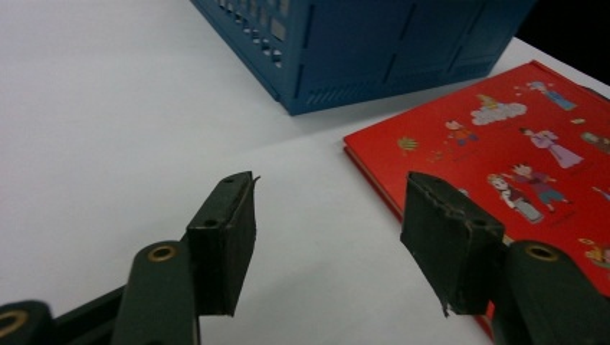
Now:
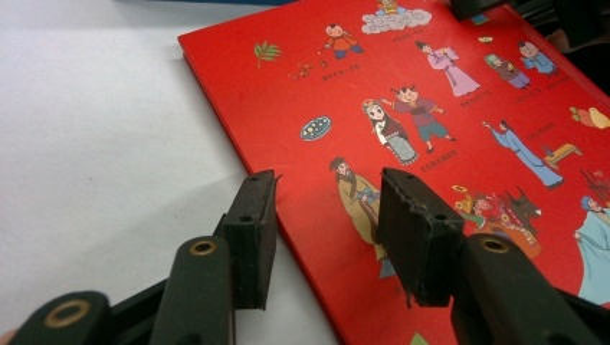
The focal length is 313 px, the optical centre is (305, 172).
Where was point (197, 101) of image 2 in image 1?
[361, 182]
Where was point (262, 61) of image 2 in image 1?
[406, 150]
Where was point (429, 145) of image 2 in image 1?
[550, 208]
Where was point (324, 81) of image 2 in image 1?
[454, 160]
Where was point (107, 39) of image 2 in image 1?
[297, 146]
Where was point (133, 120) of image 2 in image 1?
[327, 200]
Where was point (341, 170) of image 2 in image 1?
hidden
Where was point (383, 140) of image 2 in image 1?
[511, 204]
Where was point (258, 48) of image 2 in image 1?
[400, 141]
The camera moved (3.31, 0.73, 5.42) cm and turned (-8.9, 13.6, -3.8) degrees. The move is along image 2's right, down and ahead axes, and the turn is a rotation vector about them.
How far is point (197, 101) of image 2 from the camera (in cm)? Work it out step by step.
In image 1: (361, 182)
Lens distortion: small
Without the rotation = (361, 182) rotated by (8.9, -13.6, 3.8) degrees = (287, 134)
Disparity in x = 287 - 197 = 90 px
Pixels from centre = 287 - 305 = -18 px
Depth = (focal length * move right - pixels from centre * move ahead) / disparity = (313 * 3.31 - (-18) * 5.42) / 90 = (1036.03 - (-97.56)) / 90 = 1133.59 / 90 = 12.6 cm
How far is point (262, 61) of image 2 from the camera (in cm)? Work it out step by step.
In image 1: (406, 150)
Lens distortion: small
Without the rotation = (406, 150) rotated by (8.9, -13.6, 3.8) degrees = (332, 106)
Disparity in x = 332 - 262 = 70 px
Pixels from centre = 332 - 305 = 27 px
Depth = (focal length * move right - pixels from centre * move ahead) / disparity = (313 * 3.31 - 27 * 5.42) / 70 = (1036.03 - 146.34) / 70 = 889.69 / 70 = 12.7 cm
